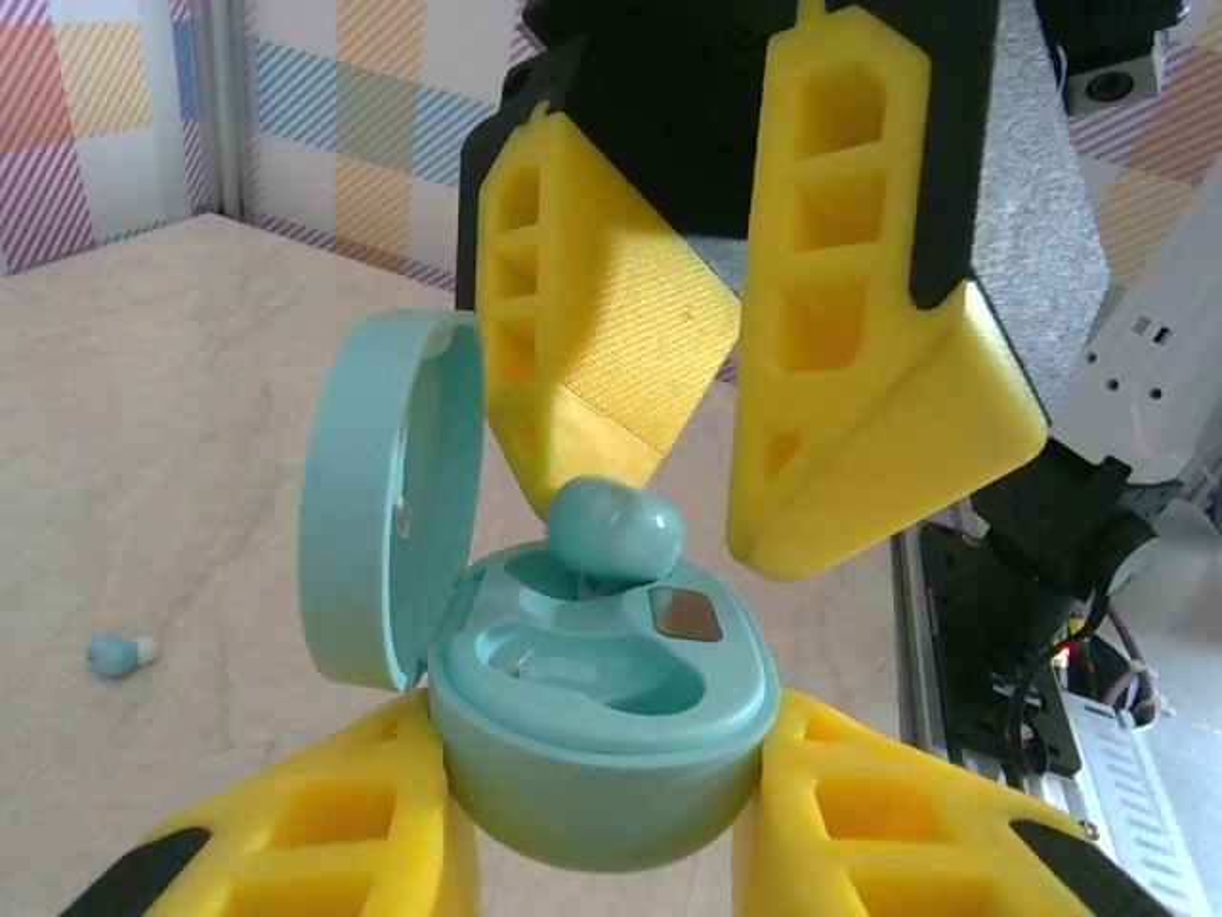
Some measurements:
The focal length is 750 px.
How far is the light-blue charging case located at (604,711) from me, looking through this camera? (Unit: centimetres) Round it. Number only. 7
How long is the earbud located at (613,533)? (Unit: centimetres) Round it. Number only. 2
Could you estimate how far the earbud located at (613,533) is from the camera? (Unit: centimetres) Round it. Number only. 10
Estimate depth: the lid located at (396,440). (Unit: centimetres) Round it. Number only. 6
